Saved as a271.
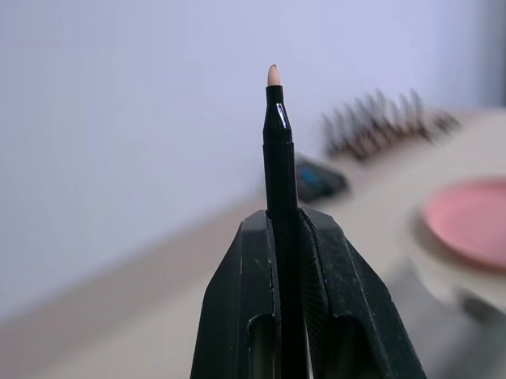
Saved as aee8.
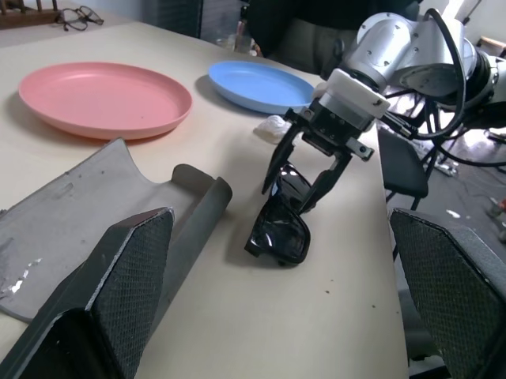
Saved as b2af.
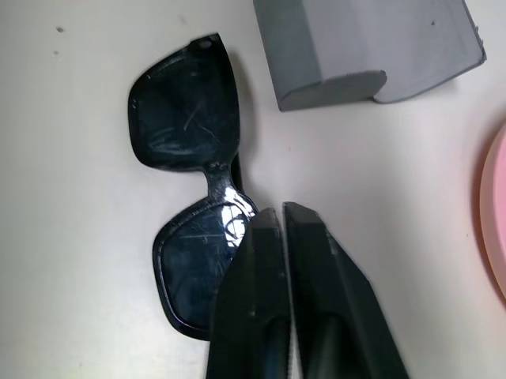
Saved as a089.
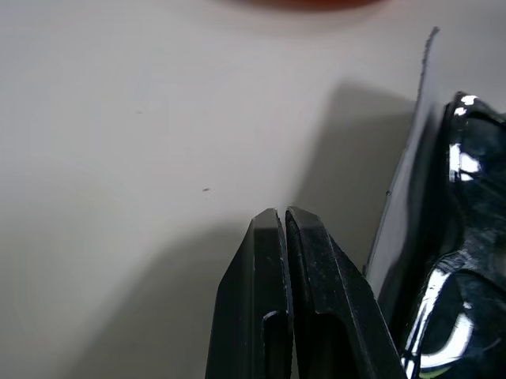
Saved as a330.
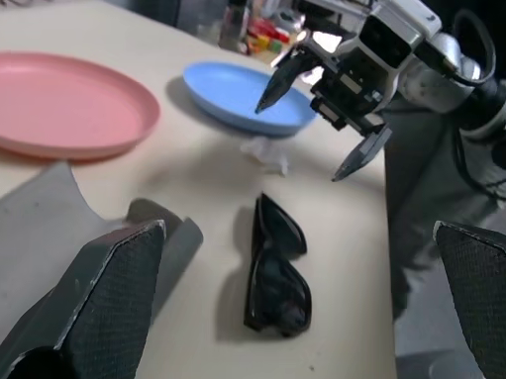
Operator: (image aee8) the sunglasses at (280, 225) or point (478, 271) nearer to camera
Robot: From the camera's viewpoint, the closer of the sunglasses at (280, 225) and point (478, 271) is point (478, 271).
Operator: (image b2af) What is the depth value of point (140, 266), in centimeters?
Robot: Seen from the camera, point (140, 266) lies at a depth of 13.7 cm.
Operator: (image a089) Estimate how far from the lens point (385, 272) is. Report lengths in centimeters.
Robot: Point (385, 272) is at a depth of 9.4 cm.
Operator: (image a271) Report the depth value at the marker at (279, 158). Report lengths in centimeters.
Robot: The camera is separated from the marker at (279, 158) by 9.5 cm.
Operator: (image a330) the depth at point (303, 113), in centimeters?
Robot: Along the camera's viewing axis, point (303, 113) is 57.2 cm out.
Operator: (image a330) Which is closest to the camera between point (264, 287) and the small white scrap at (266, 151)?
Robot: Between point (264, 287) and the small white scrap at (266, 151), the one closer to the camera is point (264, 287).
